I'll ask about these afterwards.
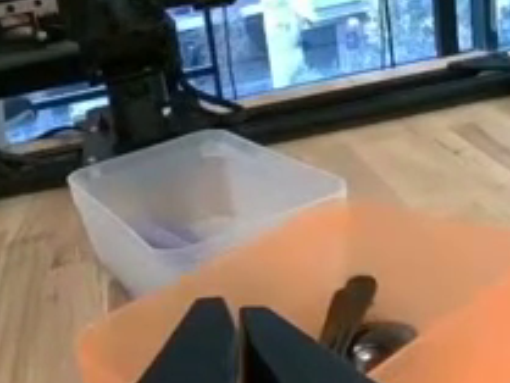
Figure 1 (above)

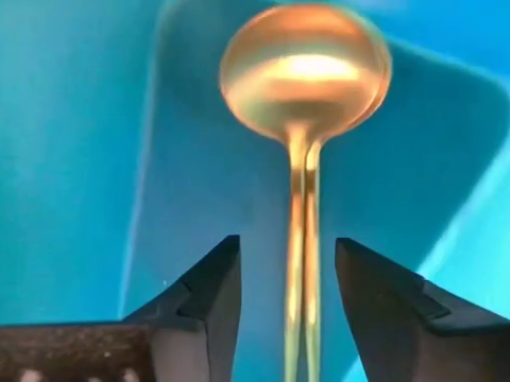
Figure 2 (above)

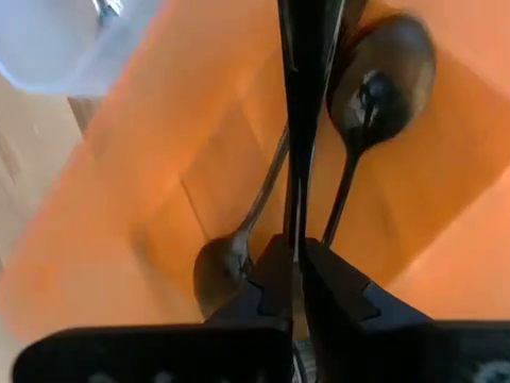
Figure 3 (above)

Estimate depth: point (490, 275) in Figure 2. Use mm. around 125 mm
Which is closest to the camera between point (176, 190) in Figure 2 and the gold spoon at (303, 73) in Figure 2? the gold spoon at (303, 73) in Figure 2
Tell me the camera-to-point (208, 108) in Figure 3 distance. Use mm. around 163 mm
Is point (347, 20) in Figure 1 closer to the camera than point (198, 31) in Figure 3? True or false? false
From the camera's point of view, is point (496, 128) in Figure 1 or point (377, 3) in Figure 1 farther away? point (377, 3) in Figure 1
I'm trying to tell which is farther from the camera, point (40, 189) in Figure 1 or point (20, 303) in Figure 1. point (40, 189) in Figure 1
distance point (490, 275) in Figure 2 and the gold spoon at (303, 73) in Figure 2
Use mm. around 103 mm
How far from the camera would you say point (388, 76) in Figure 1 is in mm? around 882 mm
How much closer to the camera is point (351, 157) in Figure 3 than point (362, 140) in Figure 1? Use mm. 602 mm
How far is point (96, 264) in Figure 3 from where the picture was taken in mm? around 195 mm
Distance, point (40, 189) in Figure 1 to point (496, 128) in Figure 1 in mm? around 420 mm
